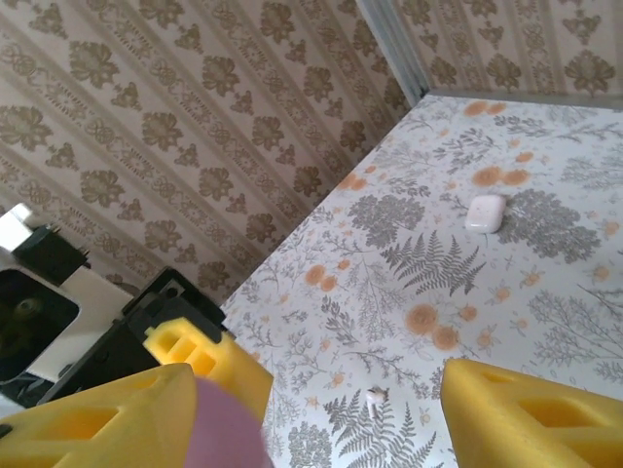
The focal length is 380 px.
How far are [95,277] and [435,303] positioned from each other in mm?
392

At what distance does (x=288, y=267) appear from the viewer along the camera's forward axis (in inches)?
27.35

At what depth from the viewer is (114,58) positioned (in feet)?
1.93

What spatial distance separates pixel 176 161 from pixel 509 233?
0.55 metres

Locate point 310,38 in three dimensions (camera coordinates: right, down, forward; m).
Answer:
(-0.008, -0.369, 0.717)

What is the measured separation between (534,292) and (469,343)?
3.52 inches

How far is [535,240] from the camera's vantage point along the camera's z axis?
44.9 centimetres

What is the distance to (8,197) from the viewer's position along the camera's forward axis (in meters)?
0.59

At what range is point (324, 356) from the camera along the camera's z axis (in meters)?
0.52

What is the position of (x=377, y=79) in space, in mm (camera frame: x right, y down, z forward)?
(135, -330, 812)

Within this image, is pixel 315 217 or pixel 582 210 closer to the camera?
pixel 582 210

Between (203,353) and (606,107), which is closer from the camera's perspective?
(203,353)

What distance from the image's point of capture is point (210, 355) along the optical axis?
0.503 feet

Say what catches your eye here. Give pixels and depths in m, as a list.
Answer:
- small white case (484,212): 0.493 m
- white earbud (378,396): 0.431 m

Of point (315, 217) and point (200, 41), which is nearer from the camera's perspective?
point (200, 41)

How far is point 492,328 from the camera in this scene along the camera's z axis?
41.4 centimetres

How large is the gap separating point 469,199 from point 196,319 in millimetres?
479

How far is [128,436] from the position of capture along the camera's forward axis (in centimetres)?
6.2
